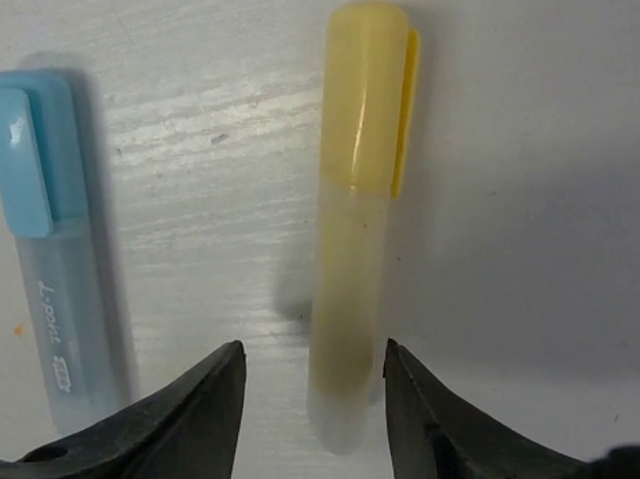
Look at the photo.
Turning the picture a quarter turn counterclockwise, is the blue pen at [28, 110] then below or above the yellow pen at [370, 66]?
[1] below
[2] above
1
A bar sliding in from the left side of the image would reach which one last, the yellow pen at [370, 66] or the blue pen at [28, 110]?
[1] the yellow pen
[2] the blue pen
1
